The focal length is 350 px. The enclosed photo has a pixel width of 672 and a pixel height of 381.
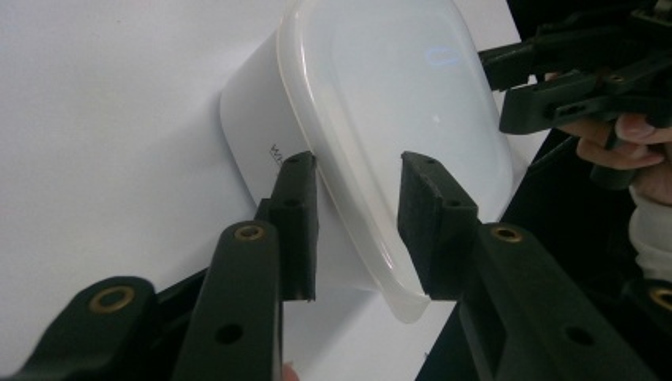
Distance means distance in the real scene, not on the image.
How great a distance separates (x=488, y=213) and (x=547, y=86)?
0.063 meters

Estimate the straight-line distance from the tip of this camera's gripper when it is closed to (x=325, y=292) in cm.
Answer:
7.4

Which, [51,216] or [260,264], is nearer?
[260,264]

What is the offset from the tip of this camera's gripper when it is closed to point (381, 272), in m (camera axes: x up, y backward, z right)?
(-0.023, 0.007, 0.004)

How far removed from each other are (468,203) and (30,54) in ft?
0.444

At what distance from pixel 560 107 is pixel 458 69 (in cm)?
4.9

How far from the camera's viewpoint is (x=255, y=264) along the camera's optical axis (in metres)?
0.064

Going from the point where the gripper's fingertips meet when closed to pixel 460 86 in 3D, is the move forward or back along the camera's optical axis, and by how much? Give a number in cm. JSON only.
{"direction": "forward", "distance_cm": 4.7}

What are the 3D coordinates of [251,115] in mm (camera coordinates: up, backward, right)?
(27, -122, -30)

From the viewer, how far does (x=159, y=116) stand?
12.9 centimetres

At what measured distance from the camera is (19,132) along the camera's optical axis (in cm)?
10.1

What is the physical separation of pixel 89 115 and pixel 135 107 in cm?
1.5

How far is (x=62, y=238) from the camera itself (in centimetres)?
10.3

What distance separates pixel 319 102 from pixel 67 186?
0.273 feet

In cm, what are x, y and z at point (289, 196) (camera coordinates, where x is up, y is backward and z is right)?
(-0.1, -7.8, -1.1)

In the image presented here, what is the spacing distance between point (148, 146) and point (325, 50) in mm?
73

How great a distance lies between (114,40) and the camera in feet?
0.403

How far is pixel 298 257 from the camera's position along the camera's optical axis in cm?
7.8

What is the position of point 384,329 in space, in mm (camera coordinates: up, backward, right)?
(-76, -189, 26)

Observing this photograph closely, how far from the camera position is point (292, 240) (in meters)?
0.077

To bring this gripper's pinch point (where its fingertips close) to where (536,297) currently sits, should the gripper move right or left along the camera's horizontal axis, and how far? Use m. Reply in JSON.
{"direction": "right", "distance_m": 0.022}

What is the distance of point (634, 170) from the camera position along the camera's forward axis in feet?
0.732

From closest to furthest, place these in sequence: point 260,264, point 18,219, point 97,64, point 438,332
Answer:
point 260,264
point 18,219
point 97,64
point 438,332

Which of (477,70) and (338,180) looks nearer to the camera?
(338,180)

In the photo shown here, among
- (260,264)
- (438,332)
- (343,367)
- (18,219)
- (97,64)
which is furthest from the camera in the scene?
(438,332)

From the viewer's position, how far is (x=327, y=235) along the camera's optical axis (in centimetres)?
11.1

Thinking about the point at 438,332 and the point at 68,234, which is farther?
the point at 438,332
